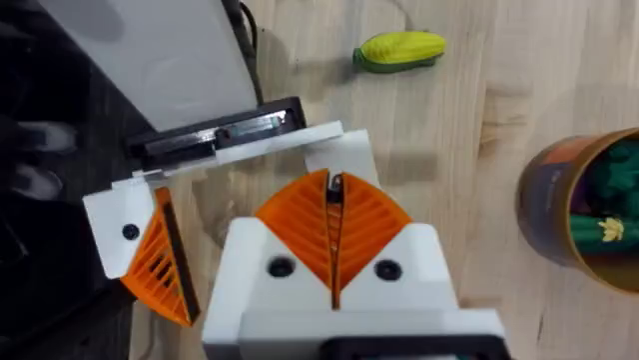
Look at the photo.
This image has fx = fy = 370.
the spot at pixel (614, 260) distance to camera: 0.353 meters
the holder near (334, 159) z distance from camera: 0.217 meters
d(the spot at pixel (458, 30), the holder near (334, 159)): 0.259 meters
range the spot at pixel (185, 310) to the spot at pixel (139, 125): 1.248 meters
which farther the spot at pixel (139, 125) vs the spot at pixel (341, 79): The spot at pixel (139, 125)
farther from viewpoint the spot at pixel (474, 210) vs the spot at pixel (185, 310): The spot at pixel (474, 210)
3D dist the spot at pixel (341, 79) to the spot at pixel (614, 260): 0.323 meters
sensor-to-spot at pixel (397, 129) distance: 0.391 meters
